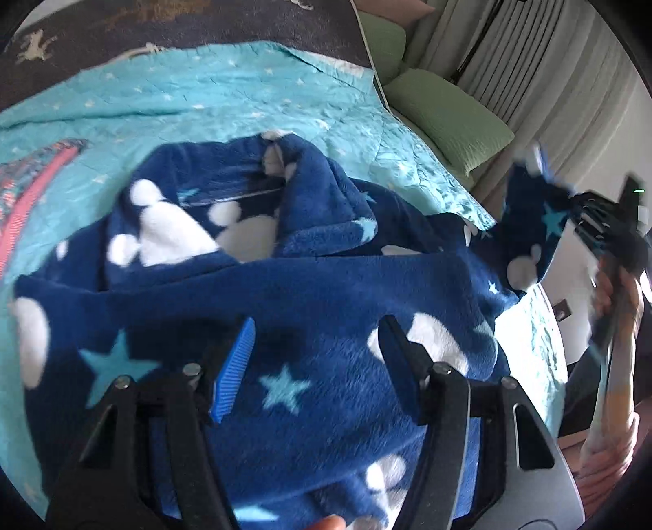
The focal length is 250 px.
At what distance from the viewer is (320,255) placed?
183 mm

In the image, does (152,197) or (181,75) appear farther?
(181,75)

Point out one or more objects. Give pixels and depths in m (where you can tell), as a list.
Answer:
- pink striped cloth [29,195]
- turquoise starred bedspread [183,106]: 0.406 m
- small navy fleece garment [285,294]: 0.141 m

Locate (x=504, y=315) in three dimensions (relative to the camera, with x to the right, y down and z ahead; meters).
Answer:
(0.254, 0.075, 0.262)

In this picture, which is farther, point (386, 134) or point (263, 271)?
point (386, 134)

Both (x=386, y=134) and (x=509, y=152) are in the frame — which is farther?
(x=509, y=152)

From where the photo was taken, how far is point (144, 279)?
0.14m

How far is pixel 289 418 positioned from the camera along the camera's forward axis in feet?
0.36

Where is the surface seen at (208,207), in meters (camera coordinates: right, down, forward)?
(-0.094, -0.046, 0.200)

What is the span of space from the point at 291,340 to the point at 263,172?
0.538ft

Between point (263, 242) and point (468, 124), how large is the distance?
908 mm

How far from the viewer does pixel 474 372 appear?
0.13 metres

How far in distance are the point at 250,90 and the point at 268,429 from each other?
2.125 ft

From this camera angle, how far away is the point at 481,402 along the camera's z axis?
62 mm

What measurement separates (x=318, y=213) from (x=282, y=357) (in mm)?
110

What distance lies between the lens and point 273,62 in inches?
20.84

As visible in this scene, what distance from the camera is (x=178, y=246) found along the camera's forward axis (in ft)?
0.48

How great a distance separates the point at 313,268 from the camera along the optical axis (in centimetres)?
15.3
